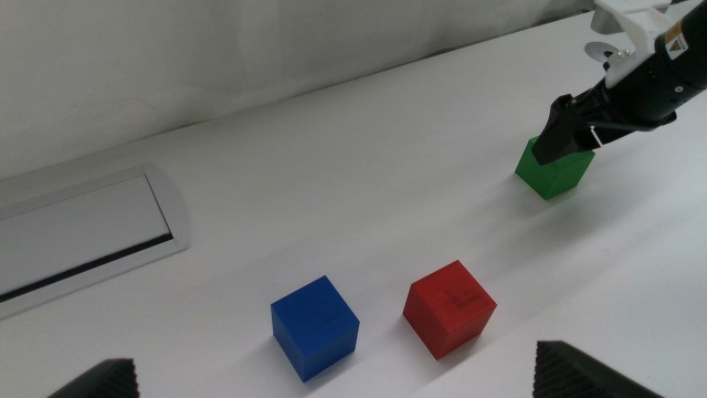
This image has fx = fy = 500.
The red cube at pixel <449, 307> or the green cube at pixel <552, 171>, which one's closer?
the red cube

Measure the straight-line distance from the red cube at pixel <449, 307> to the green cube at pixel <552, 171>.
7.7 inches

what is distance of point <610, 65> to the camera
16.1 inches

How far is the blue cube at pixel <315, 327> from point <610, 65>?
12.4 inches

